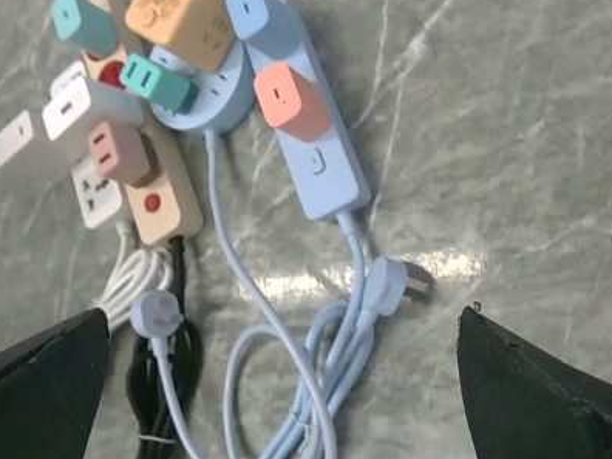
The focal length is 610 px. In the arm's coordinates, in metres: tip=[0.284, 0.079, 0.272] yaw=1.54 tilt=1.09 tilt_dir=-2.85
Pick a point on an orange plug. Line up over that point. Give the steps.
Orange plug: at (294, 108)
Where the gripper would land: (518, 325)
Gap right in the image ≈ -0.116 m
Gap up in the image ≈ 0.136 m
Image right, in the arm's axes = (cos(yaw), sin(yaw)) = (cos(1.54), sin(1.54)) = (0.031, 1.000)
Image up, in the arm's axes = (-sin(yaw), cos(yaw)) = (-1.000, 0.031)
Move = gap right · image right + gap up · image up = -0.116 · (0.031, 1.000) + 0.136 · (-1.000, 0.031) = (-0.140, -0.112) m
New position = tip + move = (0.284, 0.079) + (-0.140, -0.112) = (0.144, -0.033) m
Distance to move = √((-0.140)² + (-0.112)²) = 0.179 m
Lined up before moving (within 0.02 m)? 0.179 ≥ 0.02, so no
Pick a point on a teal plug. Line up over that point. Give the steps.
Teal plug: at (84, 27)
Where the gripper would land: (518, 325)
Gap right in the image ≈ -0.320 m
Gap up in the image ≈ 0.244 m
Image right, in the arm's axes = (cos(yaw), sin(yaw)) = (cos(1.54), sin(1.54)) = (0.031, 1.000)
Image up, in the arm's axes = (-sin(yaw), cos(yaw)) = (-1.000, 0.031)
Move = gap right · image right + gap up · image up = -0.320 · (0.031, 1.000) + 0.244 · (-1.000, 0.031) = (-0.254, -0.312) m
New position = tip + move = (0.284, 0.079) + (-0.254, -0.312) = (0.030, -0.233) m
Distance to move = √((-0.254)² + (-0.312)²) = 0.402 m
Lined up before moving (within 0.02 m)? 0.402 ≥ 0.02, so no
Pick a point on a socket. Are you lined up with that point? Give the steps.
Socket: at (328, 178)
Where the gripper would land: (518, 325)
Gap right in the image ≈ -0.115 m
Gap up in the image ≈ 0.100 m
Image right, in the arm's axes = (cos(yaw), sin(yaw)) = (cos(1.54), sin(1.54)) = (0.031, 1.000)
Image up, in the arm's axes = (-sin(yaw), cos(yaw)) = (-1.000, 0.031)
Move = gap right · image right + gap up · image up = -0.115 · (0.031, 1.000) + 0.100 · (-1.000, 0.031) = (-0.104, -0.112) m
New position = tip + move = (0.284, 0.079) + (-0.104, -0.112) = (0.180, -0.033) m
Distance to move = √((-0.104)² + (-0.112)²) = 0.153 m
Lined up (within 0.02 m)? 0.153 ≥ 0.02, so no
